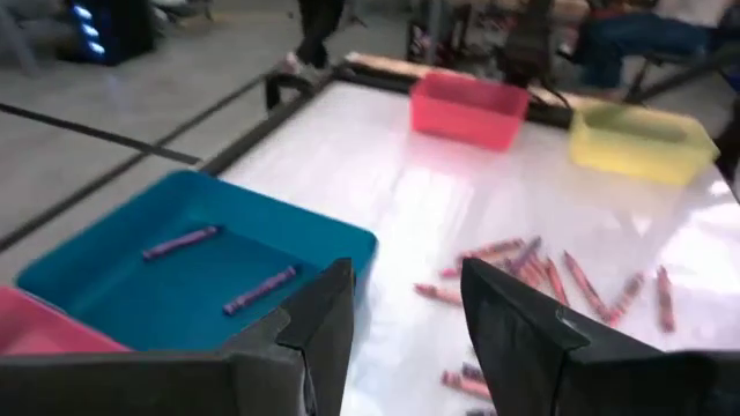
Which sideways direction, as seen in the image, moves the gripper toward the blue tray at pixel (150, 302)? left
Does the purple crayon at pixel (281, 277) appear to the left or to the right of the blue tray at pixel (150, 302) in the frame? right
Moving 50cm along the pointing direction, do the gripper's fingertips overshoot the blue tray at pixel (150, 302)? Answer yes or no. yes
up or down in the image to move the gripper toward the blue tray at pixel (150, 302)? down
